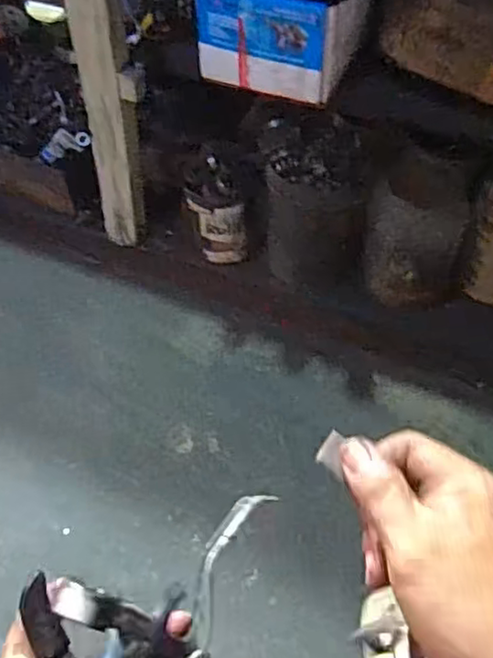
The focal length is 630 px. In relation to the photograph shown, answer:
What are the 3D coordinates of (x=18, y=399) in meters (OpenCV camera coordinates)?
(-0.377, 0.113, 1.063)

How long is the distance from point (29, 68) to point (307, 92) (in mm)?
675

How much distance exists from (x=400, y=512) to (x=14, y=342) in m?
0.941

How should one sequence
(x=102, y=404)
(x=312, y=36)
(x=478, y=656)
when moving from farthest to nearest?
(x=102, y=404) > (x=312, y=36) > (x=478, y=656)

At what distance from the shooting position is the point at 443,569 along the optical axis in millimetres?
328

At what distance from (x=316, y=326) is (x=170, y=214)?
32.8 centimetres

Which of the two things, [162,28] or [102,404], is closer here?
[162,28]

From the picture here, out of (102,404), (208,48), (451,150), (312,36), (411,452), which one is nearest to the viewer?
(411,452)

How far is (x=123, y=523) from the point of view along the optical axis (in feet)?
3.103

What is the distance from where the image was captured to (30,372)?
1.095 m

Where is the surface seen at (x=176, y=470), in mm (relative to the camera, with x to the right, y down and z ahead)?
(-108, 211, 1001)

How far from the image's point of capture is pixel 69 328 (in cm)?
115.1

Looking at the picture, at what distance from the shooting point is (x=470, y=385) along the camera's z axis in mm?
1054

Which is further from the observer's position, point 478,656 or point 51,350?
point 51,350

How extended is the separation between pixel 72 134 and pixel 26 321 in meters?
0.358

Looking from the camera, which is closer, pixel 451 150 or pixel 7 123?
pixel 451 150

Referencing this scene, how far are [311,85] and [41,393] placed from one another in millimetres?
656

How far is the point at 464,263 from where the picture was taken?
101.8 centimetres

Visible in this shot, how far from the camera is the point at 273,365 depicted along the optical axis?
1107mm

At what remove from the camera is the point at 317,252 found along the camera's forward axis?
3.505 ft

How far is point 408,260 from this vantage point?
103.1 centimetres

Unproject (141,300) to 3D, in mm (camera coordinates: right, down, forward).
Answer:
(-199, -56, 1192)

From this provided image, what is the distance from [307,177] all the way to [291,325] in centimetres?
29.7
